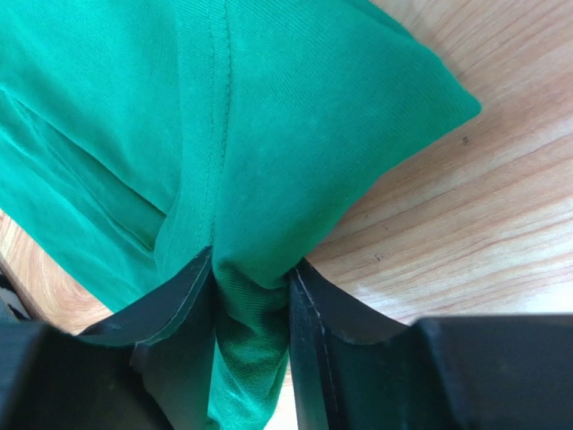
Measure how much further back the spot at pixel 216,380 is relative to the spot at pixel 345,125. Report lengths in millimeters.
The gap is 44 mm.

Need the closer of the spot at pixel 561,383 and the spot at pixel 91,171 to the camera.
The nearer one is the spot at pixel 561,383.

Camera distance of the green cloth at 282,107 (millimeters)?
116 mm, roughly.

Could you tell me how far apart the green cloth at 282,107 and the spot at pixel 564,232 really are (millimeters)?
Roughly 80 mm.

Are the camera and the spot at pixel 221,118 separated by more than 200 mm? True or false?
false

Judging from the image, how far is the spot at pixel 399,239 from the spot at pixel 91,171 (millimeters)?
Roughly 148 mm.

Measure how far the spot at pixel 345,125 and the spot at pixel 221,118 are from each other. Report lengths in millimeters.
It's about 46 mm.

